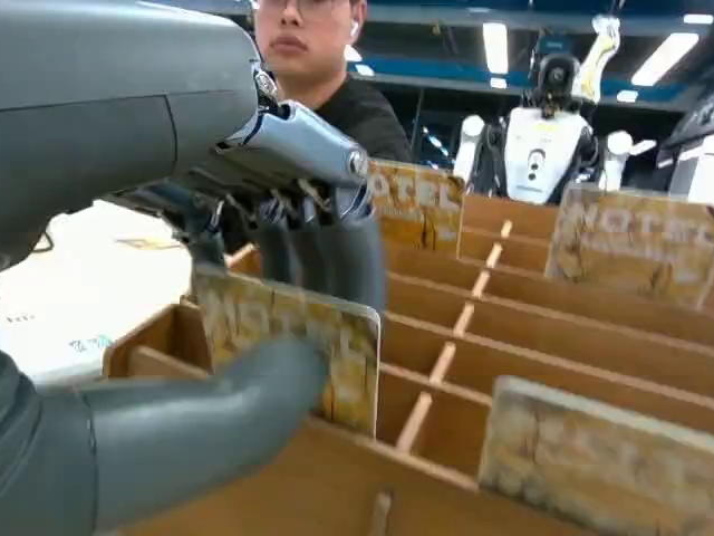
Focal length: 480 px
The depth of point (580, 146) is 1.65 metres.
The segment joining point (531, 121) and point (589, 84) has a length of 0.20 metres.
Seen from the camera, point (555, 93) lies at a depth of 1.61 metres.
The range from the camera to point (531, 121) is 1.66 metres.
